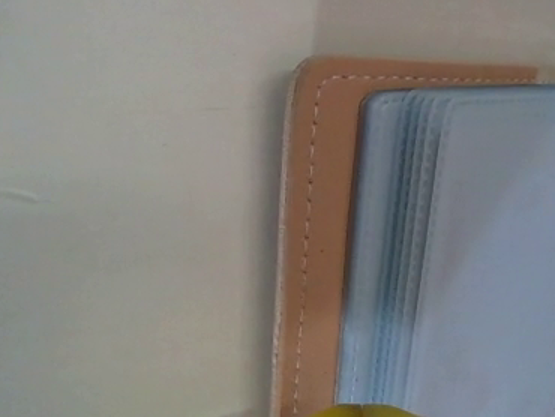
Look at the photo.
### Estimate depth: the spot at pixel column 456, row 33. (Unit: m) Just the number.
0.103

### dist the spot at pixel column 527, row 281 to the spot at pixel column 243, row 257? (Unit: m) Just the number.
0.059

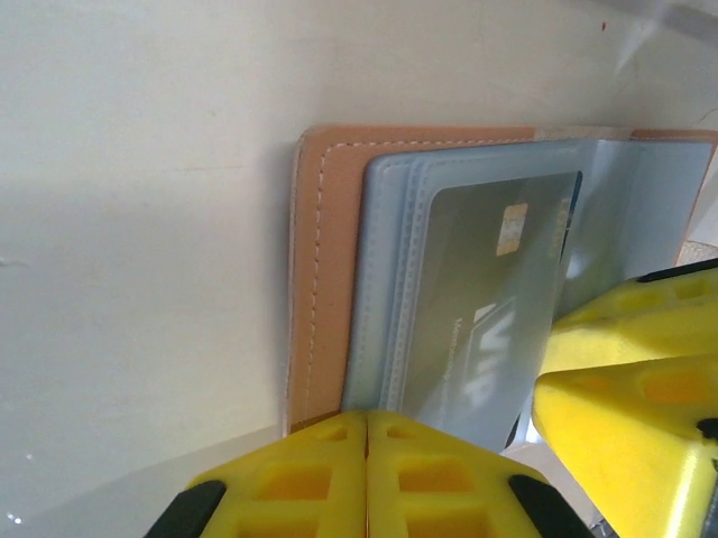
### Estimate depth: the spot at pixel column 22, row 453. (Unit: m) Just the number.
0.061

### dist the spot at pixel column 589, row 73 to the spot at pixel column 302, row 201? (Unit: m) Just the number.
0.084

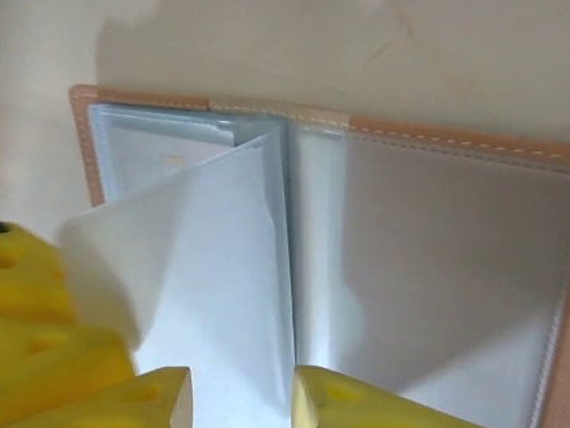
### Estimate depth: the spot at pixel column 186, row 198. (Unit: m) Just the number.
0.103

### dist the spot at pixel column 8, row 125 to the spot at pixel column 186, row 198? (Unit: m) Just the number.
0.145

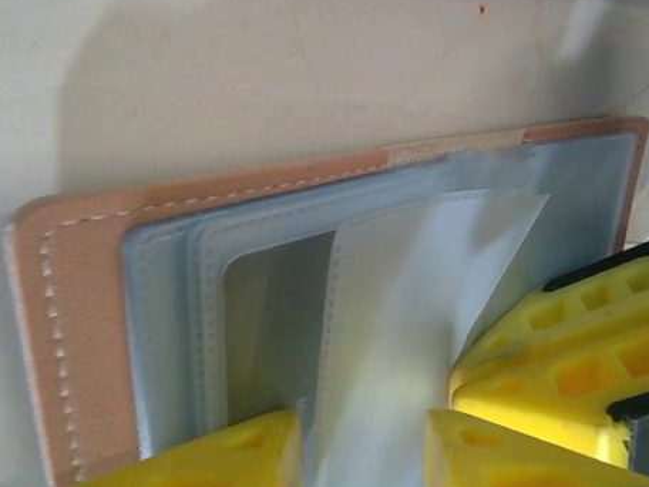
### Estimate depth: the spot at pixel column 608, row 476. (Unit: m) Just the number.
0.066

### dist the spot at pixel column 50, row 416 to the spot at pixel column 191, row 227? (Unit: m) Just the number.
0.032

